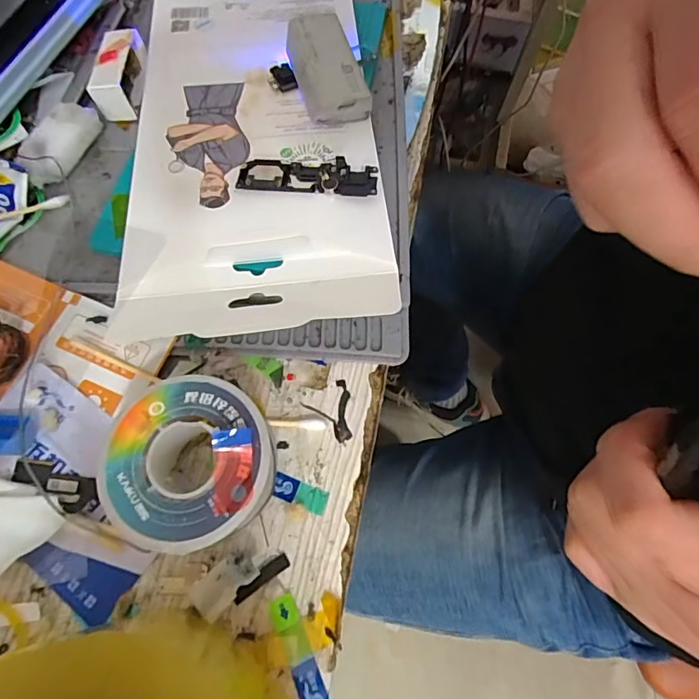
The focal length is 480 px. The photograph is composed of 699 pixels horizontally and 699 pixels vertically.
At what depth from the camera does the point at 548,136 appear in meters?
0.804

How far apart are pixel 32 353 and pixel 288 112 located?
0.165 metres

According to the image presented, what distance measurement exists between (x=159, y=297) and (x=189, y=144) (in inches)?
3.36

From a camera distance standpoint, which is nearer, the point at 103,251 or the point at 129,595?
the point at 129,595

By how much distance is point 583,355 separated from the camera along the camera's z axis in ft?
1.197

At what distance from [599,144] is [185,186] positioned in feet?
0.590

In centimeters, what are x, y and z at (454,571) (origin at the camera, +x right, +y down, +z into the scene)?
(7.9, 16.4, 37.9)

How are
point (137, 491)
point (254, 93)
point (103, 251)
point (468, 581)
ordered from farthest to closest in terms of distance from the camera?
point (468, 581), point (254, 93), point (103, 251), point (137, 491)

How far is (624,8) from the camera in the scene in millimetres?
110

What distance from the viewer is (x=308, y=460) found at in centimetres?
19.2

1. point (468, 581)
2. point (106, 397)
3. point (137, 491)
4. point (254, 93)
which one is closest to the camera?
point (137, 491)

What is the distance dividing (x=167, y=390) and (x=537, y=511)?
0.317 metres

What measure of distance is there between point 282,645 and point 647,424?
14.5 cm

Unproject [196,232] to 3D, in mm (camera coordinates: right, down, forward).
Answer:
(-70, -54, 211)

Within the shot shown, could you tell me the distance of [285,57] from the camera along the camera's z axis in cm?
24.9

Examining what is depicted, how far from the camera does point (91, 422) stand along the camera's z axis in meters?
0.191

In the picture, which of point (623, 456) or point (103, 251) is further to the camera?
point (103, 251)

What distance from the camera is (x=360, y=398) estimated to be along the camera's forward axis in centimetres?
20.0

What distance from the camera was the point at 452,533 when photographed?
1.276 ft

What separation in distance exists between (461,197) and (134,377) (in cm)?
44.0

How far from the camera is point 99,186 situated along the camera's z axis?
0.230 meters

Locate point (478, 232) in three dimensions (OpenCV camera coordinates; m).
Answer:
(0.144, -0.133, 0.519)
